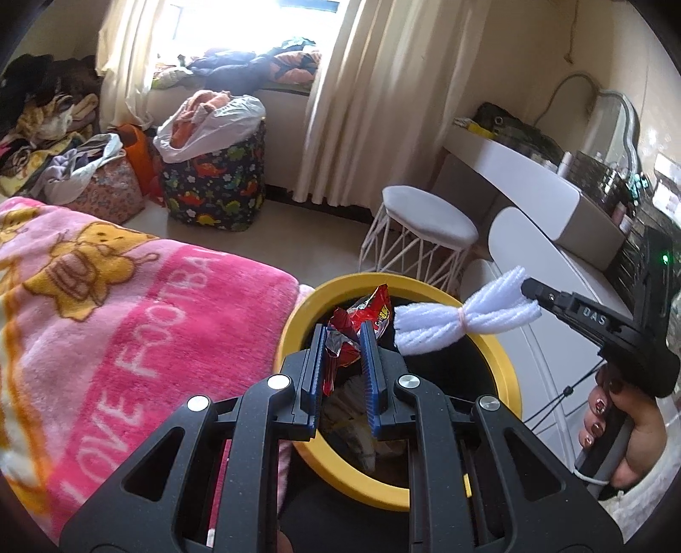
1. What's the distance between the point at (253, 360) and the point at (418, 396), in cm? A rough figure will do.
Estimated: 20 centimeters.
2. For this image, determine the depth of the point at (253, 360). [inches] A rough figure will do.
It's about 9 inches away.
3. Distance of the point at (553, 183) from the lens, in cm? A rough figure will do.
46 centimeters, roughly.
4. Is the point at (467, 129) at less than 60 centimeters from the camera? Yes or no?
No.
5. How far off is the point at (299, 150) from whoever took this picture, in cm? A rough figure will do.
It's 124 centimeters away.
